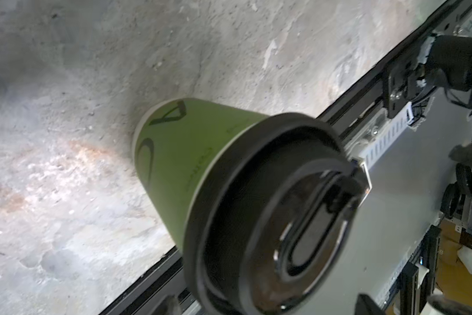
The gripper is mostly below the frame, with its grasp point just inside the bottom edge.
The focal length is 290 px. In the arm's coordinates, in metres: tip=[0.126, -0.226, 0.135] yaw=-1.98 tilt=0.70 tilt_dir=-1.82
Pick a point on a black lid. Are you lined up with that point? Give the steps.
Black lid: pixel (280, 193)
Where the gripper would land if it went straight down: (244, 289)
Gap right in the image ≈ 0.015 m
Gap up in the image ≈ 0.031 m
Image right, in the arm's axes = (cos(yaw), sin(yaw)) = (cos(-1.98), sin(-1.98)) = (-0.398, -0.917)
Image up, in the arm's axes = (-sin(yaw), cos(yaw)) = (0.917, -0.398)
Move = gap right × image right + gap up × image up = 0.015 × (-0.398, -0.917) + 0.031 × (0.917, -0.398) = (0.022, -0.026) m
New position = tip + move = (0.126, -0.226) + (0.022, -0.026) = (0.148, -0.252) m
Distance to move = √(0.022² + (-0.026)²) = 0.034 m
Lined up (within 0.02 m)? 0.034 ≥ 0.02, so no
